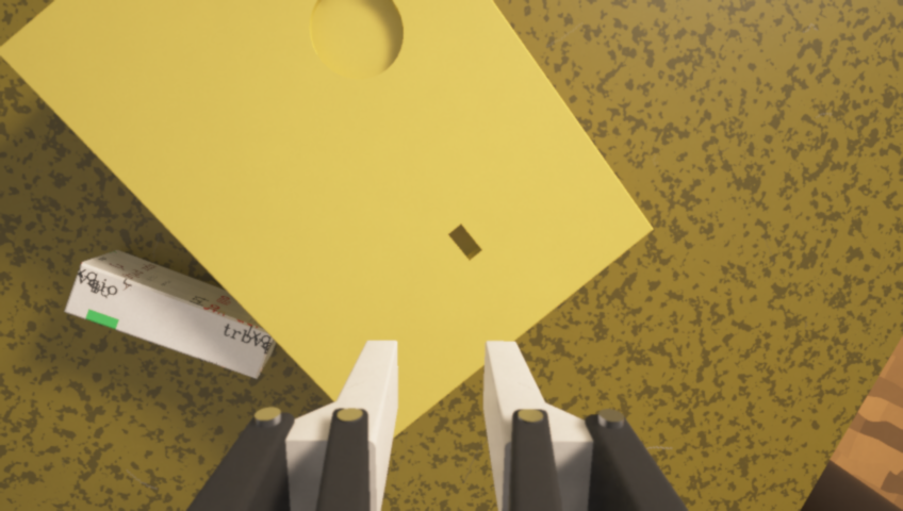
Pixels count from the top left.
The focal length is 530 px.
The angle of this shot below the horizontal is 77 degrees.
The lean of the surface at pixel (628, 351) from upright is 90 degrees.
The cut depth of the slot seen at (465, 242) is 0.8cm.
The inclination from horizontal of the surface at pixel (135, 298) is 0 degrees.
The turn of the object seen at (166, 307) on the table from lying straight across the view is 24 degrees.
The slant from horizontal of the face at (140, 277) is 90 degrees.
